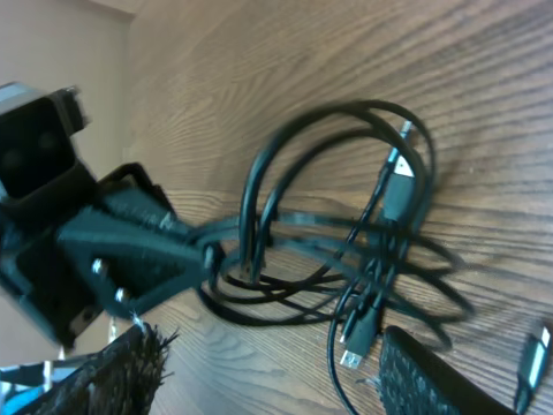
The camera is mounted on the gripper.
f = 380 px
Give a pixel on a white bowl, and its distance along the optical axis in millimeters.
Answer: No white bowl visible
The silver-tipped plug seen at column 532, row 353 is how far from point column 141, row 232? Use millimeters.
Answer: Approximately 196 mm
Depth estimate for point column 381, row 297, please. Use millimeters.
Answer: Approximately 247 mm
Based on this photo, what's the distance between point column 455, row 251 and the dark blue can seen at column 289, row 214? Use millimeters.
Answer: Not found
Calculate the distance from point column 266, row 261 to point column 206, row 372. Use millimeters.
Answer: Approximately 202 mm
